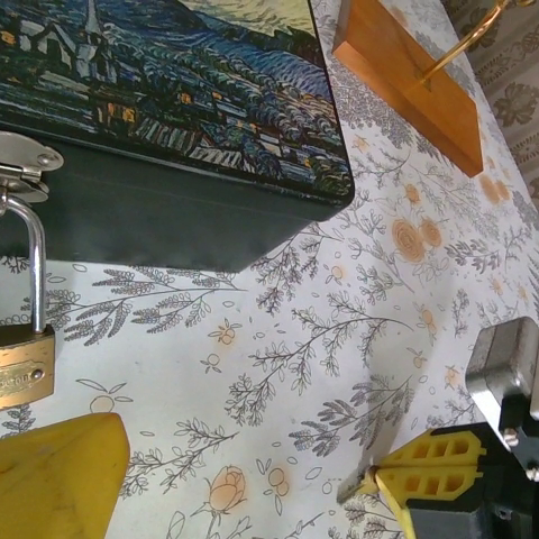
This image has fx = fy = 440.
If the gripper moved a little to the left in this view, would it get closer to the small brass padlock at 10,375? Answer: Yes
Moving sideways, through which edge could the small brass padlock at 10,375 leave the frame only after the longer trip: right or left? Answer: Right
